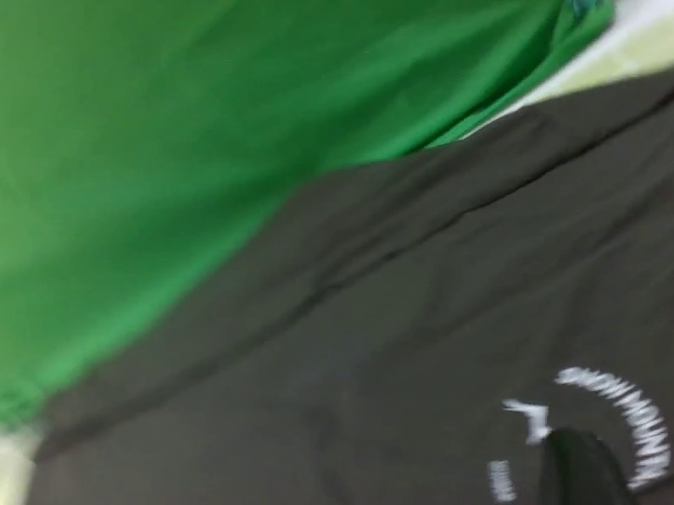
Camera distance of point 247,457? That's 49.6cm.
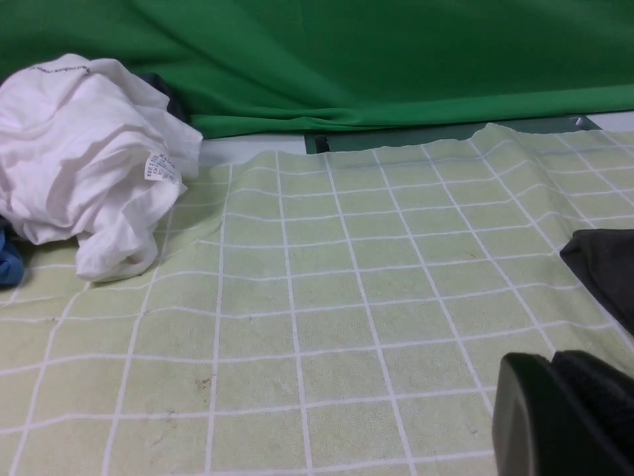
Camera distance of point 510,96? That's 64.3cm.
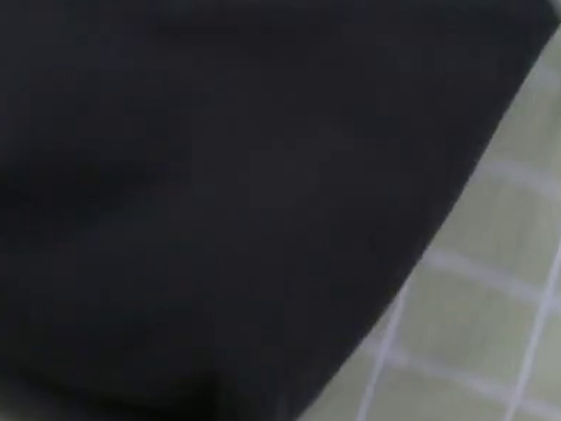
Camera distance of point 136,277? That's 41.8cm.
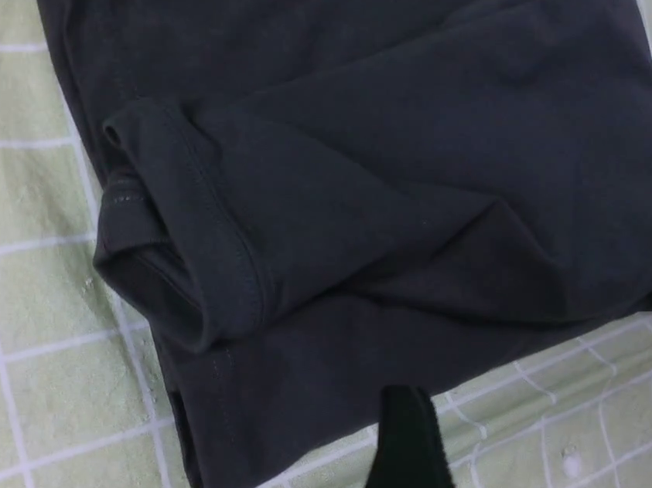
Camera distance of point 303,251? That's 24.8cm.
